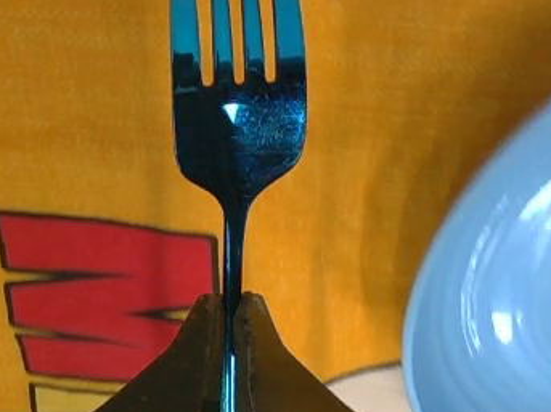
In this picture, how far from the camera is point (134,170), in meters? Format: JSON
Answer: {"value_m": 0.187}
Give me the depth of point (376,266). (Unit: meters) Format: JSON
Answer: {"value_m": 0.203}
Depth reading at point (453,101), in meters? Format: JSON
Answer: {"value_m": 0.177}
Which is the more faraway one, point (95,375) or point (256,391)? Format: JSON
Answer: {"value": "point (95,375)"}
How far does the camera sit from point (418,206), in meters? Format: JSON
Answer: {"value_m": 0.193}
